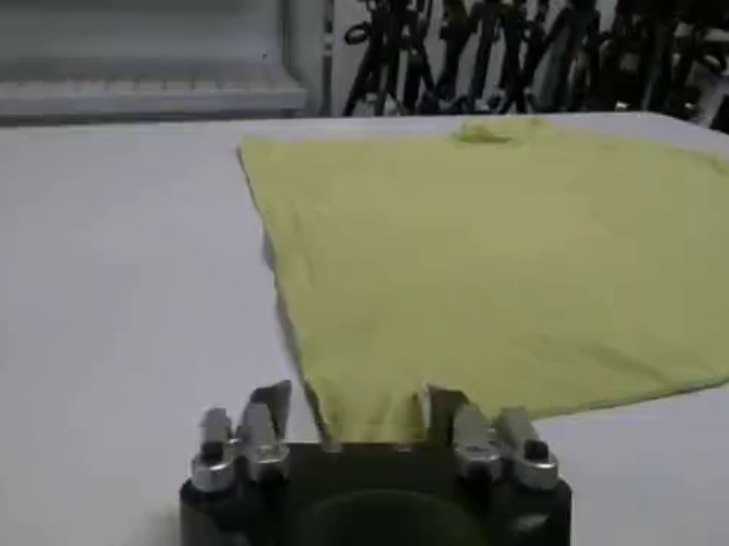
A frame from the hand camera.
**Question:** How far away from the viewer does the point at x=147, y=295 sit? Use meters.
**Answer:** Approx. 0.292 meters.

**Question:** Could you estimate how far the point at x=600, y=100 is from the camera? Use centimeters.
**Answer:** Approx. 138.7 centimeters.

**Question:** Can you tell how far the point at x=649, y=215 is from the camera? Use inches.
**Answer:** Approx. 17.5 inches.

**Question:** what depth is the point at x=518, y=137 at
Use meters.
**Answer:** Approx. 0.613 meters.

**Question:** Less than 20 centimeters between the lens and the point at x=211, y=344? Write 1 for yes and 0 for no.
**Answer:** 0

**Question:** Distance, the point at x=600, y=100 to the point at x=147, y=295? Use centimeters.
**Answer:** Approx. 142.7 centimeters.

